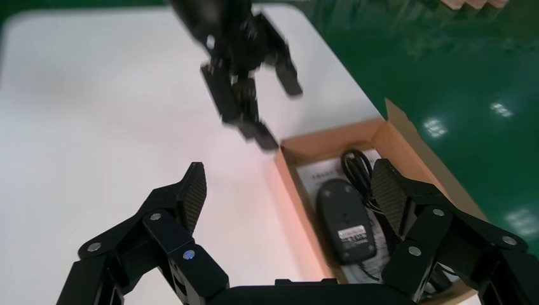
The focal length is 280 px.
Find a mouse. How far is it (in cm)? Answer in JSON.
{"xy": [343, 219], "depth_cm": 37.4}
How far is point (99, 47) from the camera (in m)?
0.491
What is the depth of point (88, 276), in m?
0.077
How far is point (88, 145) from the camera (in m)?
0.377
